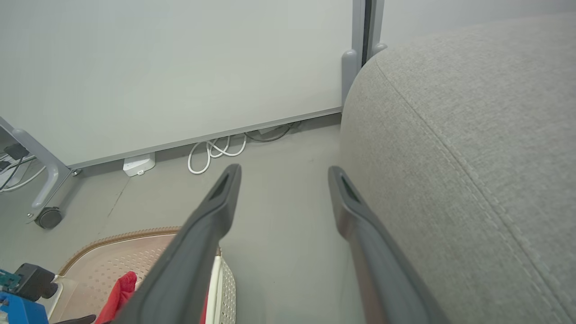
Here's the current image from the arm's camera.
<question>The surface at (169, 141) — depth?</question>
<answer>67.8 cm</answer>
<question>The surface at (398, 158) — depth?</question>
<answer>20.1 cm</answer>
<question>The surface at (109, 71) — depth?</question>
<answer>51.2 cm</answer>
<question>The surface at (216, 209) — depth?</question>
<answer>7.8 cm</answer>
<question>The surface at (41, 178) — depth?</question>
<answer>81.5 cm</answer>
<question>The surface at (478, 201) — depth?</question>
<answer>13.3 cm</answer>
